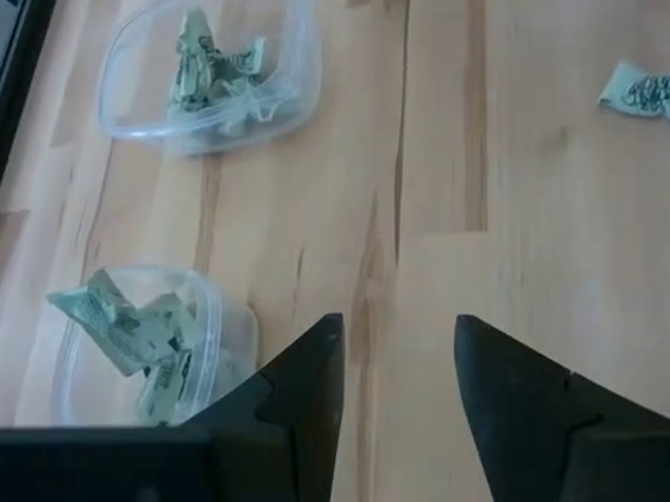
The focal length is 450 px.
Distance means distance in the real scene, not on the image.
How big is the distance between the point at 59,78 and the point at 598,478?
48.1cm

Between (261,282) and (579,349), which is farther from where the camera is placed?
(261,282)

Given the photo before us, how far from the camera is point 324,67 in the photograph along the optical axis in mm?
279

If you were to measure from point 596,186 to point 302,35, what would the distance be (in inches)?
8.01

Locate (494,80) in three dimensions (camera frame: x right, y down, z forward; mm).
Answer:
(82, -88, 228)

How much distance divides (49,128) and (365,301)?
329mm

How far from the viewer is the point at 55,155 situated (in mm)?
376

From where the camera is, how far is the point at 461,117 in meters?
0.230

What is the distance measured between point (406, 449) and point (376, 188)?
0.129 m

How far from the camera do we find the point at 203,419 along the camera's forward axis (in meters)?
0.061

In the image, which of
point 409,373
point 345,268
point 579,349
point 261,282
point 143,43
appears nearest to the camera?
point 579,349

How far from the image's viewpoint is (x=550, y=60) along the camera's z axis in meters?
0.217

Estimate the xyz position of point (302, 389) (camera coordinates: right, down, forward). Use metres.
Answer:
(-0.005, 0.021, 0.068)

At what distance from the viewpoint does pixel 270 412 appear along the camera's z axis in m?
0.062

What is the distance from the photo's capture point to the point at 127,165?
334mm

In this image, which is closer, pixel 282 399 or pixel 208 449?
pixel 208 449

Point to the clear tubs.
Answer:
(210, 70)

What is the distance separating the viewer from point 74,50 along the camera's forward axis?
1.342 ft
